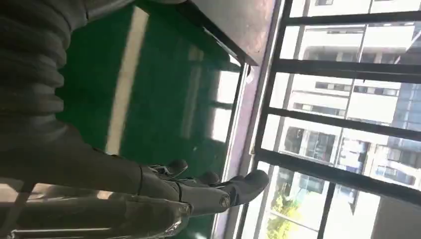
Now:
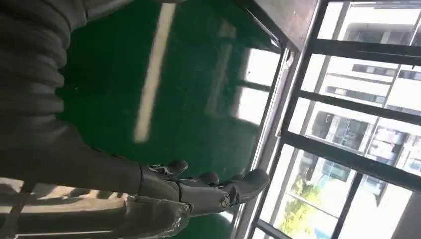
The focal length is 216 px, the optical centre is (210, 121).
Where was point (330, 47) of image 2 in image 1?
[292, 66]
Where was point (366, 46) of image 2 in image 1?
[324, 63]
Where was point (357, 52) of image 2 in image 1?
[317, 69]
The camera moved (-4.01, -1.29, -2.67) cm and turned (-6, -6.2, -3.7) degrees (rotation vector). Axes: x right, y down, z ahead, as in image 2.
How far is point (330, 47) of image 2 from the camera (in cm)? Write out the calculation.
In image 1: (292, 66)
Lens distortion: small
Corrected for the turn = (292, 66) rotated by (6, 6.2, 3.7) degrees = (328, 44)
Disparity in y = 44 − 47 = -3 px, too small to triangulate
Depth ≈ 230.7 cm
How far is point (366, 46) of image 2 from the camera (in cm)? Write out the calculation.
In image 1: (324, 63)
Lens distortion: small
Corrected for the turn = (324, 63) rotated by (6, 6.2, 3.7) degrees = (365, 42)
Disparity in y = 42 − 46 = -4 px, too small to triangulate
Depth ≈ 214.7 cm
